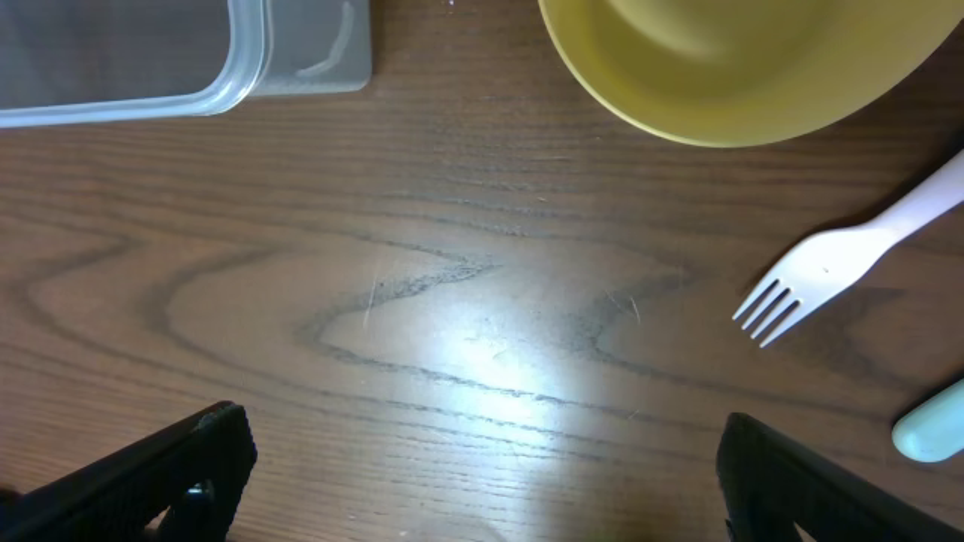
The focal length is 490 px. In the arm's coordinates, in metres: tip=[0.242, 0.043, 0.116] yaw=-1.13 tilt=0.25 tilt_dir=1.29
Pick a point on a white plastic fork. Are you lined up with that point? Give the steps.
White plastic fork: pixel (832, 258)
Spot straight below the gripper: (534, 273)
Error right in the picture ≈ 0.115 m
Error up in the picture ≈ 0.014 m
Picture right, in the arm's axes = (cos(yaw), sin(yaw)) = (cos(-1.13), sin(-1.13)) = (0.427, -0.904)
Picture up, in the arm's axes = (-sin(yaw), cos(yaw)) = (0.904, 0.427)
Move = error right × picture right + error up × picture up = 0.115 × (0.427, -0.904) + 0.014 × (0.904, 0.427) = (0.062, -0.098) m
Target = tip + move = (0.242, 0.043) + (0.062, -0.098) = (0.304, -0.055) m
Distance to move = √(0.062² + (-0.098)²) = 0.116 m
Lined up (within 0.02 m)? 0.116 ≥ 0.02, so no
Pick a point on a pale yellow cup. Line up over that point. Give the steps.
Pale yellow cup: pixel (720, 73)
Spot straight below the gripper: (534, 273)
Error right in the picture ≈ 0.067 m
Error up in the picture ≈ 0.082 m
Picture right, in the arm's axes = (cos(yaw), sin(yaw)) = (cos(-1.13), sin(-1.13)) = (0.427, -0.904)
Picture up, in the arm's axes = (-sin(yaw), cos(yaw)) = (0.904, 0.427)
Move = error right × picture right + error up × picture up = 0.067 × (0.427, -0.904) + 0.082 × (0.904, 0.427) = (0.103, -0.026) m
Target = tip + move = (0.242, 0.043) + (0.103, -0.026) = (0.345, 0.017) m
Distance to move = √(0.103² + (-0.026)²) = 0.106 m
Lined up before moving (within 0.02 m)? 0.106 ≥ 0.02, so no
